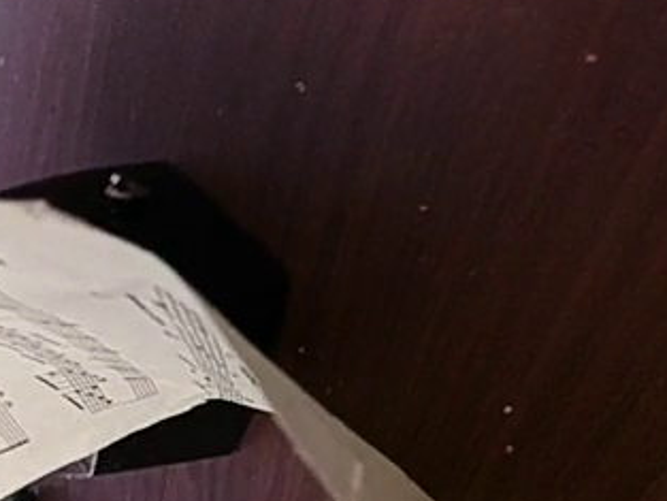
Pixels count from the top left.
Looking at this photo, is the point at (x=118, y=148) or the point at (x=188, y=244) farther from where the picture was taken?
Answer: The point at (x=118, y=148)
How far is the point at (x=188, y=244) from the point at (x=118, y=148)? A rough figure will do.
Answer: 11 centimetres
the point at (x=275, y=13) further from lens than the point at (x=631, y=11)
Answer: Yes
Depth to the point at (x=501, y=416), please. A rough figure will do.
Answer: 20 centimetres
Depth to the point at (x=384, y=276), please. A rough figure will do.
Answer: 22 centimetres
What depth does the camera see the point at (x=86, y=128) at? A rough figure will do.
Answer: 36 centimetres
